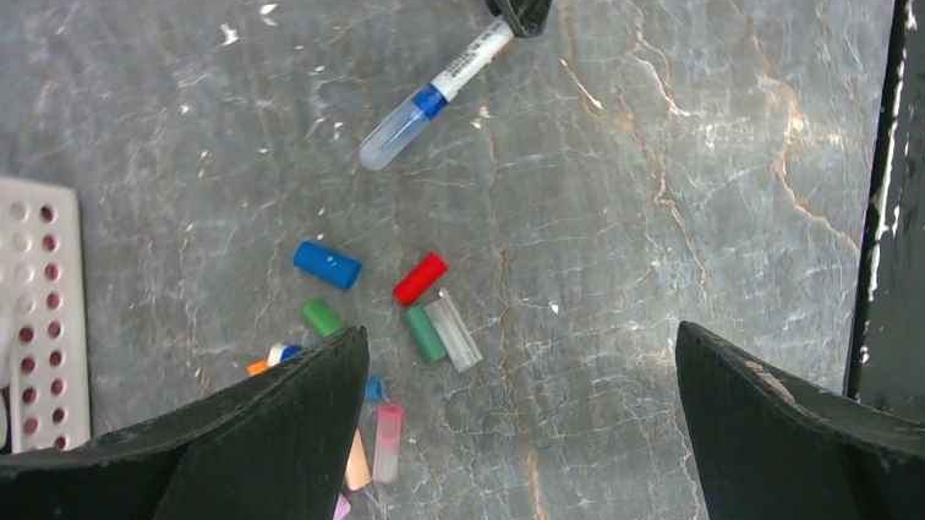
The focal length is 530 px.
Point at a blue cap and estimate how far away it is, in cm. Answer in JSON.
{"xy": [322, 262], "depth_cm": 27.2}
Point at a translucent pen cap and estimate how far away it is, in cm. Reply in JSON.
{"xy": [390, 412], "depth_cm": 28.1}
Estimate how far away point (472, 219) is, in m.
0.284
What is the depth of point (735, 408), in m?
0.106
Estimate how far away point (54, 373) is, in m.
0.265
